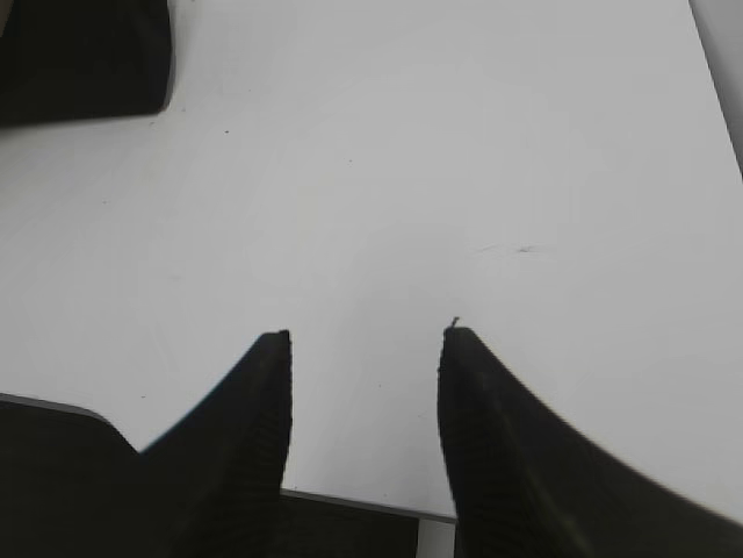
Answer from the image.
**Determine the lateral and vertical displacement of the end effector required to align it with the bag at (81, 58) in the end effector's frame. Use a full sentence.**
To center the bag at (81, 58) on the tool axis, the gripper moves 17.5 centimetres left and 3.8 centimetres up.

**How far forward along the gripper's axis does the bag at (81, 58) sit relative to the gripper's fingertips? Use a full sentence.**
Projected onto the approach axis, the distance from the fingertips to the bag at (81, 58) comes to 28.7 centimetres.

